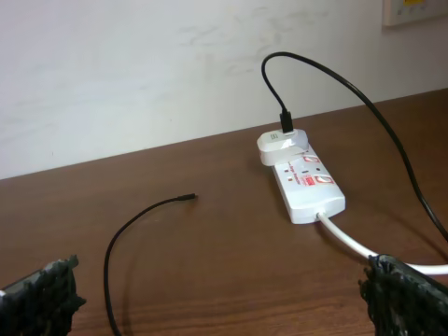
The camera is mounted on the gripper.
How far must the arm move sideways so the gripper is aligned with the white adapter located at [278, 145]? [millimeters] Leave out the unit. Use signs: + is right.
+76
How much reach is still needed along the approach axis to get level with the white adapter located at [278, 145]? [millimeters] Leave out the unit.
318
